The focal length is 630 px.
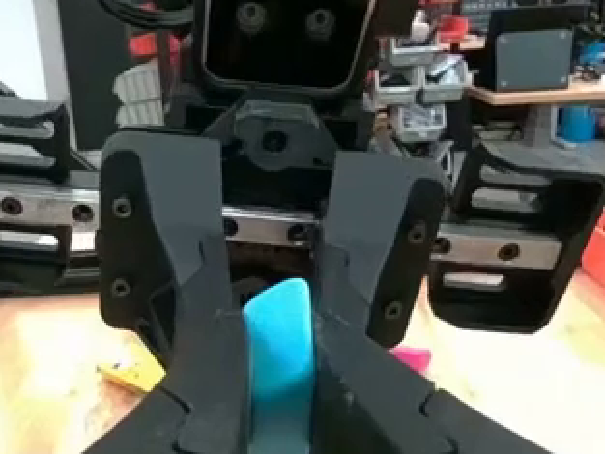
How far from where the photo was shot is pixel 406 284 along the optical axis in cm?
17.2

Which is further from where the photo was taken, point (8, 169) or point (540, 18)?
point (540, 18)

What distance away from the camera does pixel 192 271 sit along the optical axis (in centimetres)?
13.6

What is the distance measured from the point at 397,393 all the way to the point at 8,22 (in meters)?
4.857

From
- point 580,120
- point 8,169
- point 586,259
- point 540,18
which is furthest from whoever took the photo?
point 580,120

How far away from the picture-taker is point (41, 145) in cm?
17.1

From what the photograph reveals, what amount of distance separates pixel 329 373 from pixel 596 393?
1.389 feet

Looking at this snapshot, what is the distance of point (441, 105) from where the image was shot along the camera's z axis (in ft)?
7.175

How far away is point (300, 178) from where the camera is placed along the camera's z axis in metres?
0.184

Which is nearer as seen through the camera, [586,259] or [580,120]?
[586,259]

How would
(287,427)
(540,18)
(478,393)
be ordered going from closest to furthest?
1. (287,427)
2. (478,393)
3. (540,18)

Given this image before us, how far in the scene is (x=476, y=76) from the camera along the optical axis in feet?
7.336

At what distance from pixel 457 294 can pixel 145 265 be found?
9.8cm

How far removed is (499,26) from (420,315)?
1.755m

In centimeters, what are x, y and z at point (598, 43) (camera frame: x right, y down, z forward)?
(99.6, -62.8, 230.3)

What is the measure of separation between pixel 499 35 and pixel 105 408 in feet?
6.434

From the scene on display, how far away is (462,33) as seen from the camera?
7.051ft

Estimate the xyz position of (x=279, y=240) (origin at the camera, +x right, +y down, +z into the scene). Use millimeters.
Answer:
(-7, 4, 180)

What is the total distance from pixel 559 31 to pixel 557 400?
1918mm

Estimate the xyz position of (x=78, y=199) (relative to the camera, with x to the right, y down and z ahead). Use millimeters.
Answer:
(-63, -8, 169)

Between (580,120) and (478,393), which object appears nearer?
(478,393)

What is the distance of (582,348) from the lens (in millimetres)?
502

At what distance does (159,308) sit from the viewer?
16.0cm
